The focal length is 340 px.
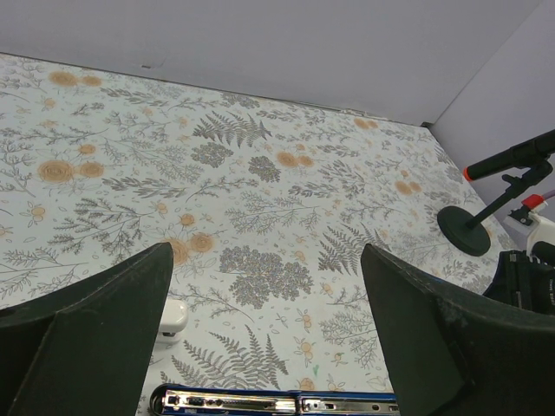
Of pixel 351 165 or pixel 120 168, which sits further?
pixel 351 165

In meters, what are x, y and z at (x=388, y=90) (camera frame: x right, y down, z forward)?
(0.292, -0.298, 0.836)

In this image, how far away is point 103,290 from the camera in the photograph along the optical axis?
0.090 meters

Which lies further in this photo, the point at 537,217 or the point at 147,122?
the point at 147,122

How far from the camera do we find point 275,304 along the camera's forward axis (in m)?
0.425

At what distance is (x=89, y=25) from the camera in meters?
0.553

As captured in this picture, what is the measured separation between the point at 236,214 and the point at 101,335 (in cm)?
40.5

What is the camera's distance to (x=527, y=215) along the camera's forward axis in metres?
0.421

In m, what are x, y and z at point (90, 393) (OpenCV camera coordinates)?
(-0.044, 0.045, 0.083)

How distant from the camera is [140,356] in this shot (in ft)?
0.373

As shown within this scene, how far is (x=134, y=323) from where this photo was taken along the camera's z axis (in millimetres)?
108

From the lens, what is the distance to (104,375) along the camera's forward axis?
89 millimetres

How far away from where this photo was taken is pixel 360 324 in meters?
0.452

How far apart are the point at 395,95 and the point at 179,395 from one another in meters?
0.822

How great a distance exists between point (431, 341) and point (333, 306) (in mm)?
383

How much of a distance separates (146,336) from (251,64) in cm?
66.3

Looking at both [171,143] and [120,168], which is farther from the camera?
[171,143]
